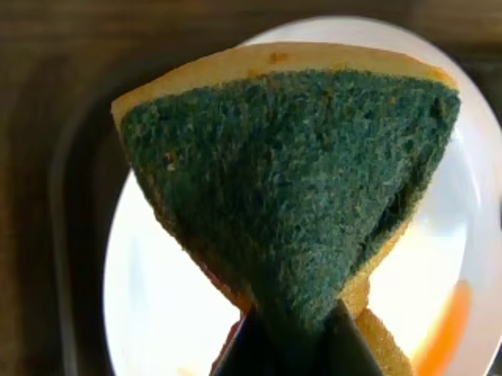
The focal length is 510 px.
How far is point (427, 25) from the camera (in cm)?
26.2
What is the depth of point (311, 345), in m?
0.080
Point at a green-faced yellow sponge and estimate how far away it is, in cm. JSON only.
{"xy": [286, 135], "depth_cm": 7.8}
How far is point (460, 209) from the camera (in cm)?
24.1
